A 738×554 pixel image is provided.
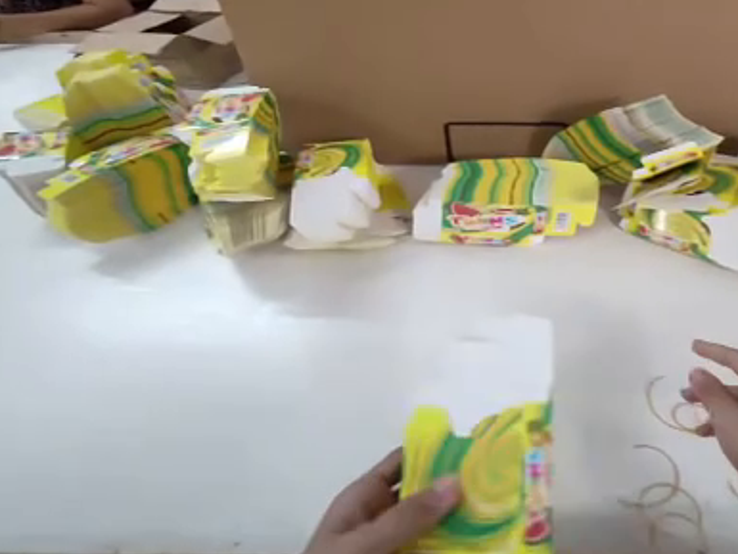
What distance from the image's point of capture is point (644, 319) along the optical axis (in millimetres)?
513

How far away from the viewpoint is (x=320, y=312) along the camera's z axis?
0.611 metres

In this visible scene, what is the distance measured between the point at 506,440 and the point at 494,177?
38.2 centimetres

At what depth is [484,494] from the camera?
0.328 m

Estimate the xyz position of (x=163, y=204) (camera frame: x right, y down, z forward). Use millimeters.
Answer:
(-229, -118, 748)

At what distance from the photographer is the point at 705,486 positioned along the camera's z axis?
0.408 m

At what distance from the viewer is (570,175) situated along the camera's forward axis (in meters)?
0.603

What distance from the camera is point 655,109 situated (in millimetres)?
526

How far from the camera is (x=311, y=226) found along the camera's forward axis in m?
0.625

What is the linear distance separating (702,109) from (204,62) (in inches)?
33.43

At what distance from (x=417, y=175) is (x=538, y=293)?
28.4cm

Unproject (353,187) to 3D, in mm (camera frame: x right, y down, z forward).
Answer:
(-14, -124, 623)

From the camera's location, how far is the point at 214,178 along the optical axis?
58.8cm

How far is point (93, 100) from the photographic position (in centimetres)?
73.7

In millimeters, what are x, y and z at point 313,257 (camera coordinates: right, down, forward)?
(-52, -31, 650)
